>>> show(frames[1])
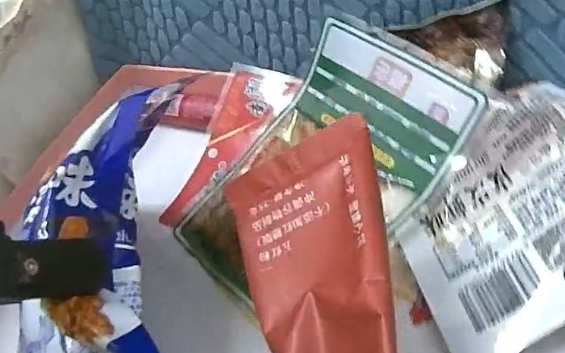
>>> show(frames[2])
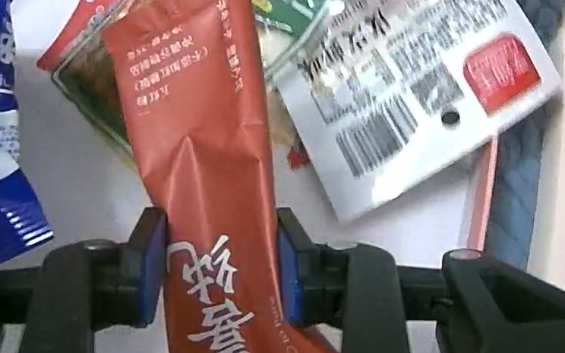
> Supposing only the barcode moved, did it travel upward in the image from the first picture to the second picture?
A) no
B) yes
B)
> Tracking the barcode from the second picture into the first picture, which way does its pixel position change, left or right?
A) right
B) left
A)
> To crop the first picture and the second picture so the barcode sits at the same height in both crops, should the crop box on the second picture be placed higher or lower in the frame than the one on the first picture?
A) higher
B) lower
A)
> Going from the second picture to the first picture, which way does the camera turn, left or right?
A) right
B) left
B)
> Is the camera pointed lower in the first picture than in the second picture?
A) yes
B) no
B)
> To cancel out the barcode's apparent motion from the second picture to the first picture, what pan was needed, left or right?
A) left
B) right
B)
